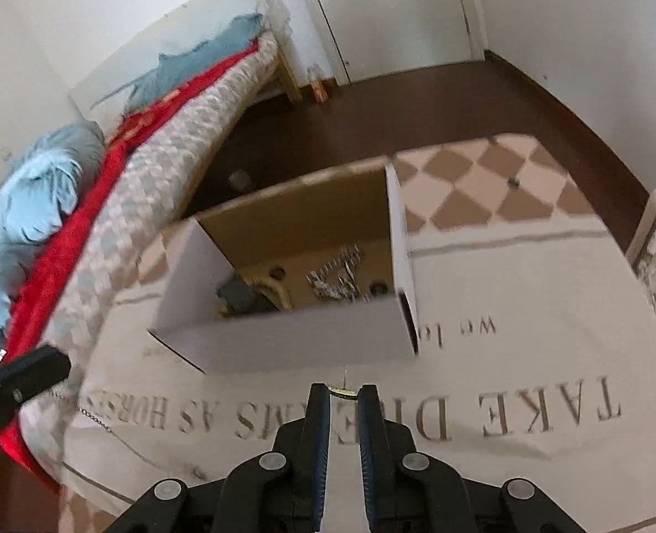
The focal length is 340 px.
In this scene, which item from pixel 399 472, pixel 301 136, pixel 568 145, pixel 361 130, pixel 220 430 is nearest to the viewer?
pixel 399 472

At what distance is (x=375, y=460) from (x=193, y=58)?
1.996 m

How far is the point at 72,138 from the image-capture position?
838 mm

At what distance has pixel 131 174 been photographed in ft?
2.178

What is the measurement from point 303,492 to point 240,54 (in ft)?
5.439

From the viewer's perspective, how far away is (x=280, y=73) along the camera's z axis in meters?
1.810

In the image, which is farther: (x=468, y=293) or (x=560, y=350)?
(x=468, y=293)

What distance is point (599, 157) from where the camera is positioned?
850 millimetres

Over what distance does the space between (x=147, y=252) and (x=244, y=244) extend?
226mm

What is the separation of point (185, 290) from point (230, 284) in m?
0.046

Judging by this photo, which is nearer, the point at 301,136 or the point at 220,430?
the point at 220,430

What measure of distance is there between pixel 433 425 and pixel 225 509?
6.41 inches

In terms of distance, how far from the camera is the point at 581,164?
896 millimetres

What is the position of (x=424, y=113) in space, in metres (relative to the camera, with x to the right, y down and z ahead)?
(0.420, -0.695, 1.388)

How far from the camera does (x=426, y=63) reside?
1.796 metres

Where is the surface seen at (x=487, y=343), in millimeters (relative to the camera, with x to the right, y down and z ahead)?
(105, 49, 204)

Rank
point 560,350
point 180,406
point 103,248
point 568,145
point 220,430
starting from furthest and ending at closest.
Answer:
point 568,145
point 103,248
point 180,406
point 220,430
point 560,350

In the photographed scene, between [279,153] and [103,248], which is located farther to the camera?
[279,153]

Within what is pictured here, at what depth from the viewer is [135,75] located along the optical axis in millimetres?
1721

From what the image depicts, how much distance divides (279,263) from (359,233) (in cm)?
8.2

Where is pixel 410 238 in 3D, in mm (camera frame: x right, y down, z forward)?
(70, -25, 288)

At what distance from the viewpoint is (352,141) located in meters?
1.402

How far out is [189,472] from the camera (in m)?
0.210
